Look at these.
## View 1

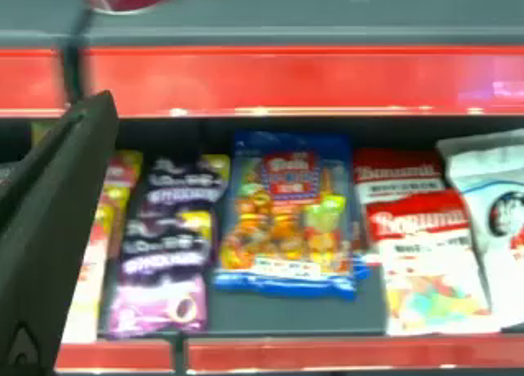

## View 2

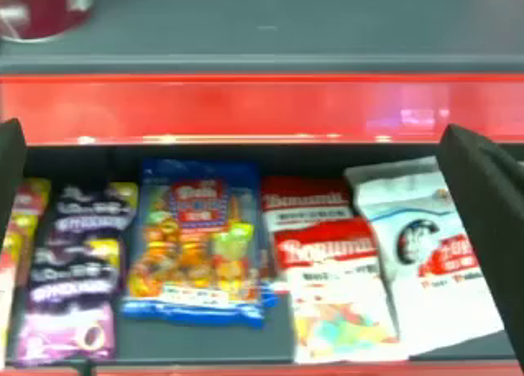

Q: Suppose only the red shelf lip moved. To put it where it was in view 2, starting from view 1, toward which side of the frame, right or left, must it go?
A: left
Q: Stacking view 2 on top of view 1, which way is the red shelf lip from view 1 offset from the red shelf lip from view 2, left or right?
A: right
